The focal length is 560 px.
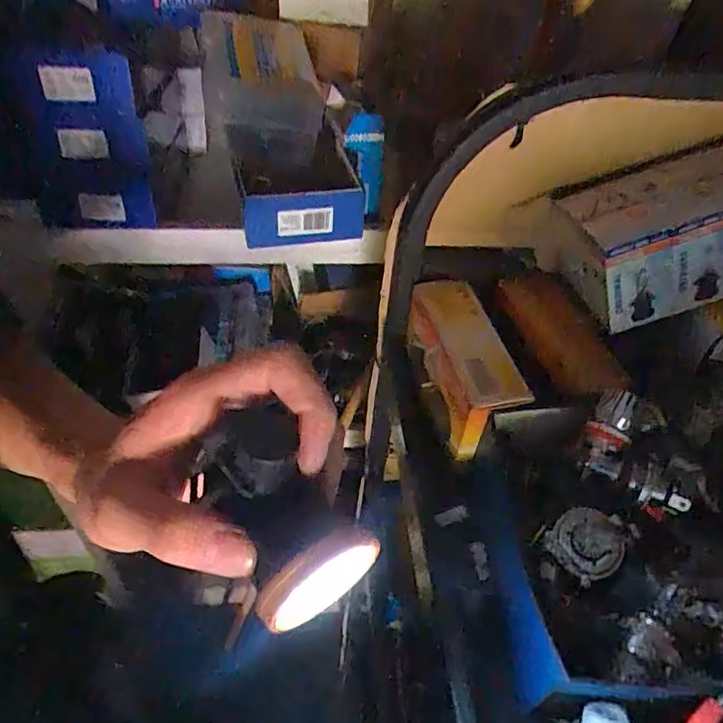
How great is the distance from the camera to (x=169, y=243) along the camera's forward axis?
2.247ft

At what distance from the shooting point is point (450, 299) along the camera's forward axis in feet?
1.567

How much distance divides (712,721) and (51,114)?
737mm

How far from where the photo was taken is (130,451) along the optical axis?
0.240 metres

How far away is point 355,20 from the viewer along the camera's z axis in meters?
0.693

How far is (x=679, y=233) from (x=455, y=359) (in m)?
0.176

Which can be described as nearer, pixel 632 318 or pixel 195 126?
pixel 632 318

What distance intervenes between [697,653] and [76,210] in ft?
2.307

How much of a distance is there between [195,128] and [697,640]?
841 millimetres

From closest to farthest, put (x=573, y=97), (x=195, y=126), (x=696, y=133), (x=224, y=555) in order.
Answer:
1. (x=224, y=555)
2. (x=573, y=97)
3. (x=696, y=133)
4. (x=195, y=126)

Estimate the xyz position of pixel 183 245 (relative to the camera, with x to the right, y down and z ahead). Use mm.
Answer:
(-216, -141, 685)

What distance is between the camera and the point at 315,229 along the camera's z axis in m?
0.616

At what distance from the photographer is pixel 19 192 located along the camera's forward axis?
2.089 feet

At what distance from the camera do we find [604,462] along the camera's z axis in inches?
14.63

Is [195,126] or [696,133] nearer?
[696,133]

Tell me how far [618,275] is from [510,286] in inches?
3.93

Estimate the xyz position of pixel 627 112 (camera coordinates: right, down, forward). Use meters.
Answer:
(0.195, -0.183, 0.413)

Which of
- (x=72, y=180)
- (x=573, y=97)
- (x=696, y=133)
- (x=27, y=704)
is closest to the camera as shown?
(x=573, y=97)

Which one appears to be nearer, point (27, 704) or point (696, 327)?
point (696, 327)

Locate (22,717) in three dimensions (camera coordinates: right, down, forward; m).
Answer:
(-0.334, 0.350, 0.554)

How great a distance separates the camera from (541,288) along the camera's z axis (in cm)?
46.9

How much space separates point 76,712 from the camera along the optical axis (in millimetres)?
574

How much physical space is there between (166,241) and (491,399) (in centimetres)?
46.8
